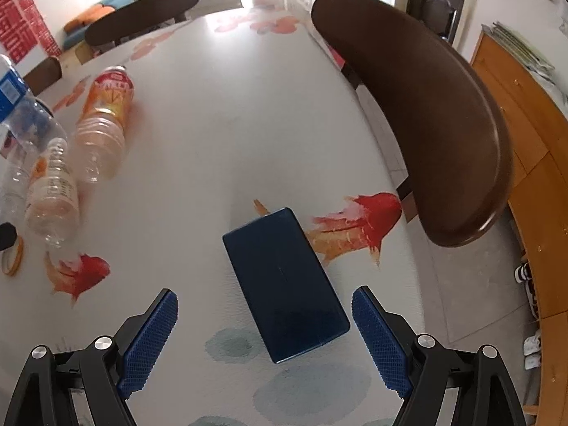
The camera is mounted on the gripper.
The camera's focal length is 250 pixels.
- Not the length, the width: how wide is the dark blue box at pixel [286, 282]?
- ~52 millimetres
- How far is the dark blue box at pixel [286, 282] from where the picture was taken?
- ~152 millimetres
